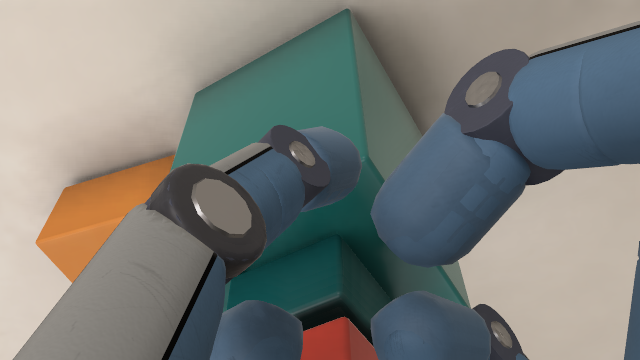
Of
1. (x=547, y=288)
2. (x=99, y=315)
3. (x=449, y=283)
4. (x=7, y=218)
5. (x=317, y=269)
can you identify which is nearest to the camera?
(x=99, y=315)

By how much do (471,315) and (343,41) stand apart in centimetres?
17.1

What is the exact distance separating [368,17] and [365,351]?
181 mm

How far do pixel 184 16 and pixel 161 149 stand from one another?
0.291ft

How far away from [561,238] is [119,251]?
1.253 feet

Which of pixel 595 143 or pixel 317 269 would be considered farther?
pixel 317 269

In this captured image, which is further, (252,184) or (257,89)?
(257,89)

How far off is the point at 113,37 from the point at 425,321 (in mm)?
252

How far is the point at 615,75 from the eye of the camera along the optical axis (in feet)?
0.226

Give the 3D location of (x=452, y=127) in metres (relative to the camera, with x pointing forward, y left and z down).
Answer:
(0.089, -0.021, -0.008)

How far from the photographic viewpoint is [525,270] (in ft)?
1.369

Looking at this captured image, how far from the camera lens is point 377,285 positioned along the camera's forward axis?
8.86 inches

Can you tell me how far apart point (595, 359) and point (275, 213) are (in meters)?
0.487

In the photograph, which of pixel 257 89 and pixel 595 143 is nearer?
pixel 595 143

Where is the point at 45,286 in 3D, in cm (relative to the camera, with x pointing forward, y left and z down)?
(42.4, 20.5, 8.0)

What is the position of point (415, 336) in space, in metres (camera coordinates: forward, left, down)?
(0.109, -0.018, 0.030)

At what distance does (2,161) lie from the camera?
351mm

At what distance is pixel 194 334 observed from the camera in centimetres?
6.5

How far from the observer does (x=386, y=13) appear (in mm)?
293

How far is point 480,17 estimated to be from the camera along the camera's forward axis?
0.295 meters

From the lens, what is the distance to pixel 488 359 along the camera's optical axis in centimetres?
12.0

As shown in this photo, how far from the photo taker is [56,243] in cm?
31.8

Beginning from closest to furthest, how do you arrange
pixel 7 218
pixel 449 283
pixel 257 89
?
pixel 449 283 < pixel 257 89 < pixel 7 218
